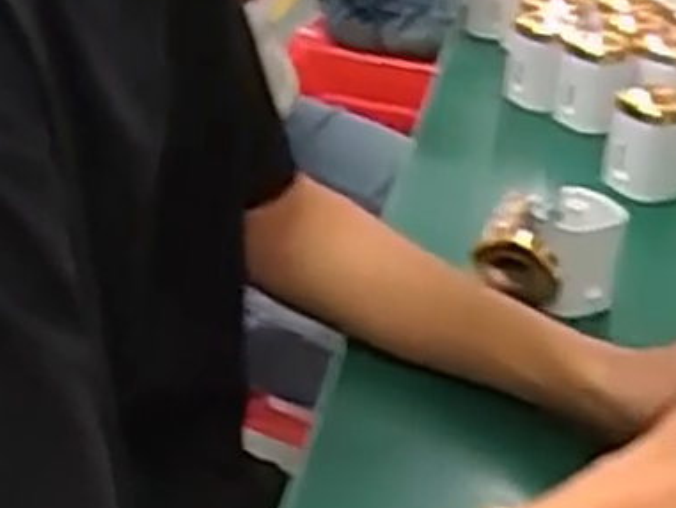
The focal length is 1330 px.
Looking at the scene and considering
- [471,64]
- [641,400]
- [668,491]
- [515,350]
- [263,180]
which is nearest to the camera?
[668,491]

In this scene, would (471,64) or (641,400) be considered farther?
(471,64)

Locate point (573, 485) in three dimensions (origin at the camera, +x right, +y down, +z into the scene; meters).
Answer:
(0.098, 0.097, 0.547)

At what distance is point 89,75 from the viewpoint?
53.2cm

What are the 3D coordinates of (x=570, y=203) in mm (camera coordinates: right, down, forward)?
(149, -33, 844)

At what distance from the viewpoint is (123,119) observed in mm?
568

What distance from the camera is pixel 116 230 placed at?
22.77 inches

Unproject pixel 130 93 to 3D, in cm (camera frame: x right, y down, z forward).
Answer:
(-8.9, -6.9, 58.7)

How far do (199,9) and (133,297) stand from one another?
0.199 m

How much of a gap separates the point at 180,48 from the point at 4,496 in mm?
374

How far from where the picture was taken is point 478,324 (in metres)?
0.749

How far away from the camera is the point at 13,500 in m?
0.424

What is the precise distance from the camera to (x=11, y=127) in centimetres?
42.0

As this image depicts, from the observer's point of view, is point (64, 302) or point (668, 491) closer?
point (64, 302)

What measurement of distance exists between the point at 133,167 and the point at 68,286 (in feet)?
0.453

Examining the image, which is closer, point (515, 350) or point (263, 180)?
point (515, 350)

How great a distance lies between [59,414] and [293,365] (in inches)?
37.17

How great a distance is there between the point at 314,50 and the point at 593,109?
1.226m

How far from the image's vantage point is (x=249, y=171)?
801 millimetres

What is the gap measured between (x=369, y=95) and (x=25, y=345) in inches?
72.55

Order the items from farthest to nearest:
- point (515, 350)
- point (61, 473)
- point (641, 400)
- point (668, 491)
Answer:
1. point (515, 350)
2. point (641, 400)
3. point (668, 491)
4. point (61, 473)

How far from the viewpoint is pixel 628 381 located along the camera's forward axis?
26.54 inches

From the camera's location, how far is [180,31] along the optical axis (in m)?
0.745
